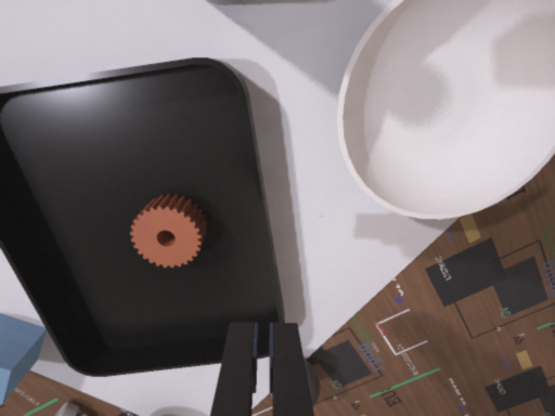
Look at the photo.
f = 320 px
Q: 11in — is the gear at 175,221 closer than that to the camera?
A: yes
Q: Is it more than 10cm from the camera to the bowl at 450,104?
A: yes
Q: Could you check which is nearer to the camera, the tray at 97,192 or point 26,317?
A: the tray at 97,192
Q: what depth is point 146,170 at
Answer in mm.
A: 209mm
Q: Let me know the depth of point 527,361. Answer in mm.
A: 296mm
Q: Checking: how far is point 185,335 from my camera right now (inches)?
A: 10.5in
